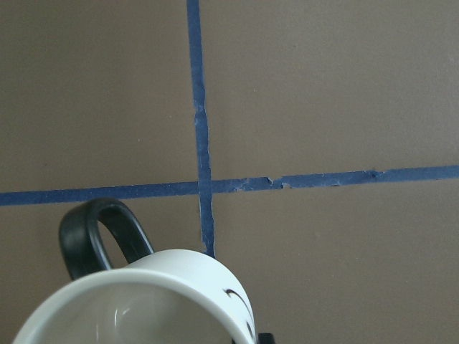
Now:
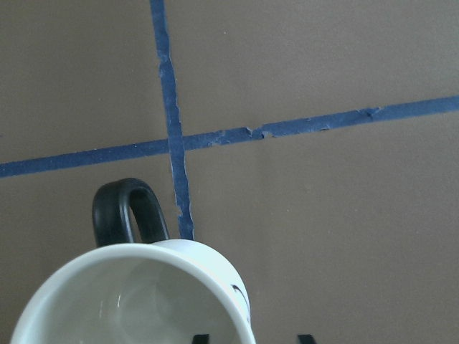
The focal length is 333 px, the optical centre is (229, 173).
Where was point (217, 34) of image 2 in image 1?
[248, 91]
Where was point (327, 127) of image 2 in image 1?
[337, 184]
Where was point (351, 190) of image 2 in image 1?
[353, 240]
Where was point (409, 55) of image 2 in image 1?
[411, 127]
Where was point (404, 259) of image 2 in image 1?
[394, 303]
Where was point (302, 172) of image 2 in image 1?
[313, 221]
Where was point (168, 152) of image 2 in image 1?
[197, 193]
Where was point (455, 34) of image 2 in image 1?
[451, 112]
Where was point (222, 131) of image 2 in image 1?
[247, 179]
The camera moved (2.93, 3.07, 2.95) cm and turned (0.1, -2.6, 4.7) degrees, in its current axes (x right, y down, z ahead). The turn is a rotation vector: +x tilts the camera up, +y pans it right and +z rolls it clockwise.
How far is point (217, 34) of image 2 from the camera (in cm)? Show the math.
In image 1: (248, 91)
Lens distortion: small
Corrected for the turn = (248, 91) rotated by (-0.1, 2.6, -4.7) degrees = (256, 89)
Parallax in y = 89 − 34 = 55 px
Pixels from centre = 89 − 173 = -84 px
Depth = (focal length × move down − pixels from centre × move ahead) ÷ parallax = (333 × 3.07 − (-84) × 2.95) ÷ 55 = (1022.31 − (-247.8)) ÷ 55 = 1270.11 ÷ 55 = 23.1 cm
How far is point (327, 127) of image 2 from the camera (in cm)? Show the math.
In image 1: (337, 184)
Lens distortion: small
Corrected for the turn = (337, 184) rotated by (-0.1, 2.6, -4.7) degrees = (355, 175)
Parallax in y = 175 − 127 = 48 px
Pixels from centre = 175 − 173 = 2 px
Depth = (focal length × move down − pixels from centre × move ahead) ÷ parallax = (333 × 3.07 − 2 × 2.95) ÷ 48 = (1022.31 − 5.9) ÷ 48 = 1016.41 ÷ 48 = 21.2 cm
